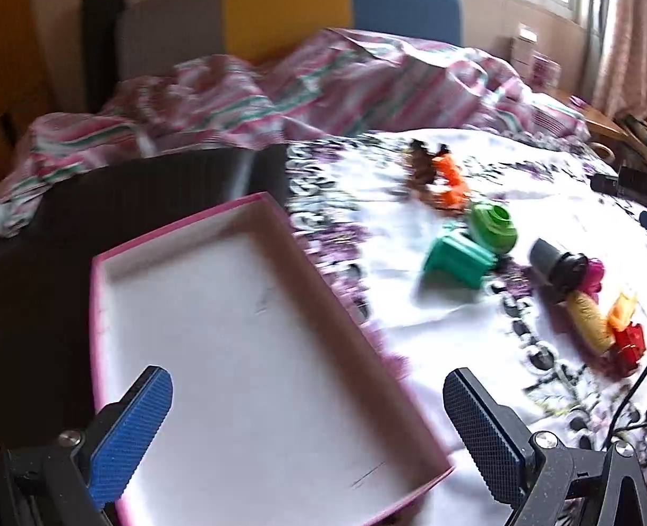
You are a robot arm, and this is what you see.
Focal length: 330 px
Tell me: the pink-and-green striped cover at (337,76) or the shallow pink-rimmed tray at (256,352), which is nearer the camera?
The shallow pink-rimmed tray.
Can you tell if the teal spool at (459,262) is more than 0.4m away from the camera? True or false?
False.
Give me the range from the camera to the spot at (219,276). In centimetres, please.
29.1cm.
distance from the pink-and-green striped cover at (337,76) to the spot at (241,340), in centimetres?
64.6cm.
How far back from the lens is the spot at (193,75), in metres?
0.707m.
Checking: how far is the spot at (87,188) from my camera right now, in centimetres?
44.4cm.
